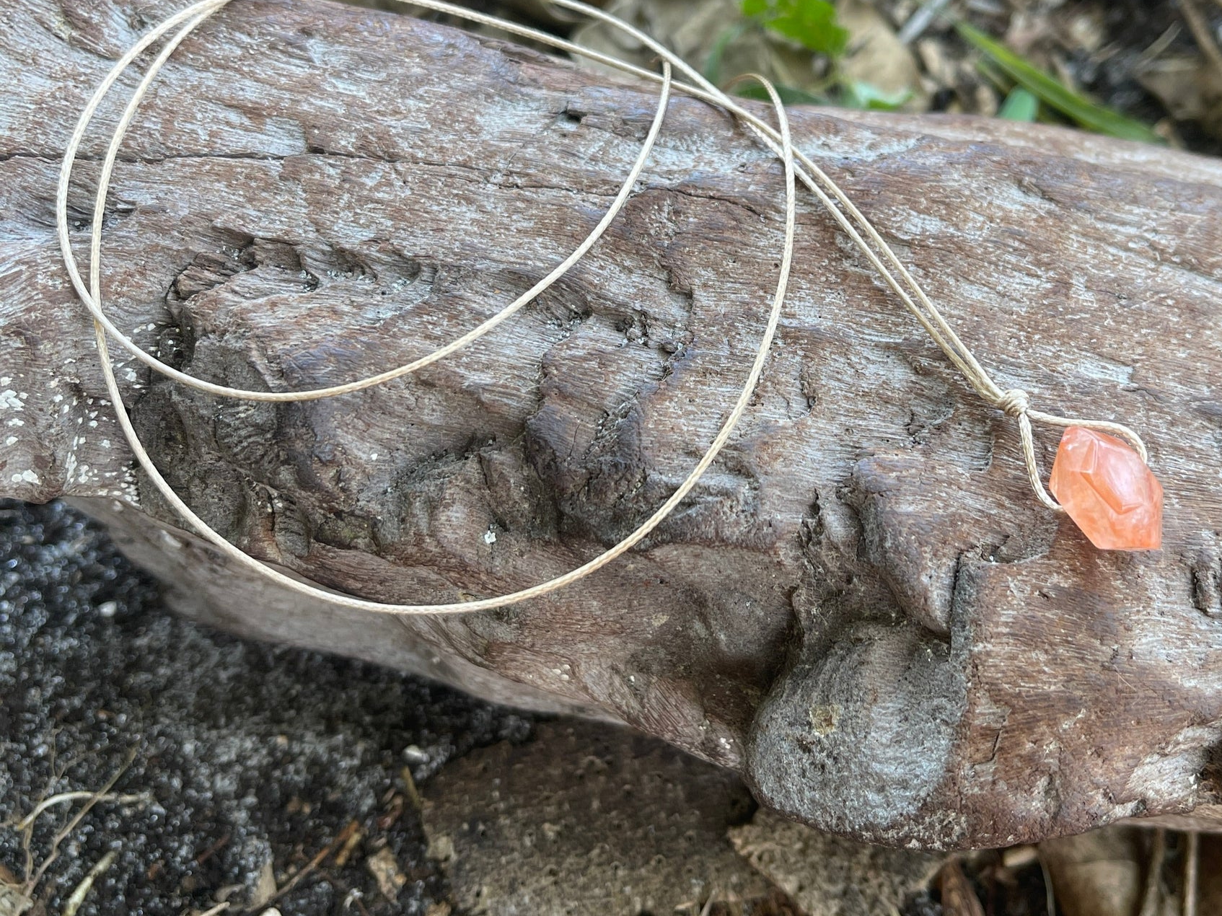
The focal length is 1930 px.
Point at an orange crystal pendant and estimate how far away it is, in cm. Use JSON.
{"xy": [1106, 490], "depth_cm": 31.8}
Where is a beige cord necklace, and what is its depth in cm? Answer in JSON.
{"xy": [663, 81], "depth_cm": 35.7}
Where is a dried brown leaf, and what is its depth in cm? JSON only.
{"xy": [583, 832], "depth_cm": 37.4}
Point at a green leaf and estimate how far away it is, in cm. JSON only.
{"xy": [1057, 91], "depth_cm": 48.9}
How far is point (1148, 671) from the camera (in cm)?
32.1
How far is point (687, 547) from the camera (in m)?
0.324
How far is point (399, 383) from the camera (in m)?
0.328
